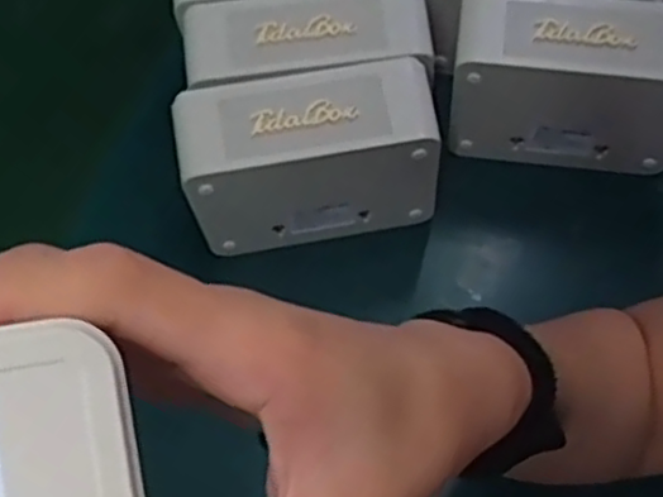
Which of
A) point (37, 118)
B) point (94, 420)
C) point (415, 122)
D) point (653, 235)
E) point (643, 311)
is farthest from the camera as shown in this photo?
point (37, 118)

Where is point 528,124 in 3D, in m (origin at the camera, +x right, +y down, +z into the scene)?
(0.117, -0.074, 0.504)

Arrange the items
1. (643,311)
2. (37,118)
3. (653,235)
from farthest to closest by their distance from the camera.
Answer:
(37,118), (653,235), (643,311)

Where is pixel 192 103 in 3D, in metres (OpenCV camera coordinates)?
(-0.073, -0.077, 0.457)

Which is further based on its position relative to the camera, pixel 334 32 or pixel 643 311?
pixel 334 32

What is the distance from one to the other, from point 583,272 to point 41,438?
1.451ft

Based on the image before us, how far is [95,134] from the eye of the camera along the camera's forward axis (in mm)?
618

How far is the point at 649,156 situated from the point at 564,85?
0.088 metres

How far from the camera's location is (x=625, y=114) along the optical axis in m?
0.479

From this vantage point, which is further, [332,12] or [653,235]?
[653,235]

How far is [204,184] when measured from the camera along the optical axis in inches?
17.57

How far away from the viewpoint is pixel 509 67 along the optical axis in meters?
0.458

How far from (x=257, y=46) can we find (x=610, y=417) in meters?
0.267

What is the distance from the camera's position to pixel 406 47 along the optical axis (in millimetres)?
463

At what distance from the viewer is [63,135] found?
0.620 metres

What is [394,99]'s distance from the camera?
17.73 inches

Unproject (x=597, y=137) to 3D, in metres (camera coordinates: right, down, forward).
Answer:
(0.160, -0.067, 0.505)

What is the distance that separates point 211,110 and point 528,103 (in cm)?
17.8

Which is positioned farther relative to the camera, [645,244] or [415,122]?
[645,244]

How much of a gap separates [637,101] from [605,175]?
0.245 feet

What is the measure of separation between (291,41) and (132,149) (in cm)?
20.1

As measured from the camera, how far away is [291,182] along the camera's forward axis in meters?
0.460

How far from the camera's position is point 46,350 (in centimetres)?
15.4
